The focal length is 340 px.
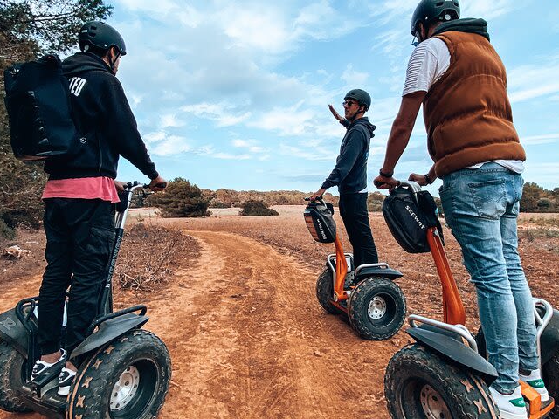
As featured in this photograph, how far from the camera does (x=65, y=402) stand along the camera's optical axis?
77.9 inches

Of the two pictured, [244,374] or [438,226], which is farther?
[244,374]

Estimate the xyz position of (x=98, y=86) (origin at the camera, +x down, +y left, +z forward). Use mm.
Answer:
(-773, 1141, 2143)

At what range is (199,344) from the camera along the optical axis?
354 centimetres

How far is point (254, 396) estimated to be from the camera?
259cm

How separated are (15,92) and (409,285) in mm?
5480

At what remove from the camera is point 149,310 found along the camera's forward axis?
180 inches

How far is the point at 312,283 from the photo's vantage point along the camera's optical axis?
5.95 meters

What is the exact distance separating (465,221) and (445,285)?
0.50m

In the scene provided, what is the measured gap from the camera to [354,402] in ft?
8.18

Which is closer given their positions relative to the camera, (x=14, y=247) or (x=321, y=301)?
(x=321, y=301)

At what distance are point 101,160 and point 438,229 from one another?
7.54 ft

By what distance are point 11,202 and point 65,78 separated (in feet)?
26.1

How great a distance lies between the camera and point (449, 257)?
26.1ft

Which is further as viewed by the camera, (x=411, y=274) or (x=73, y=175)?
(x=411, y=274)

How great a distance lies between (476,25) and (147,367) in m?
2.95

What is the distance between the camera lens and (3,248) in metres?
8.14

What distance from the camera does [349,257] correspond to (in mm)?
4277

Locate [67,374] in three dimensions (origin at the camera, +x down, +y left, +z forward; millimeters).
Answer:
(1005, 1291, 2076)

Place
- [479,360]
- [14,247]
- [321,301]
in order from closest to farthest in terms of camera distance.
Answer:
[479,360]
[321,301]
[14,247]

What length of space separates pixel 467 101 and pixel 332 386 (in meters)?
2.28

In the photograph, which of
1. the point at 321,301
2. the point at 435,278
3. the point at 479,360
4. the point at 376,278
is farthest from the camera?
the point at 435,278

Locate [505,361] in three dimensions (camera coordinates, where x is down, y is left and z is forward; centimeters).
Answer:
(80, -119, 176)
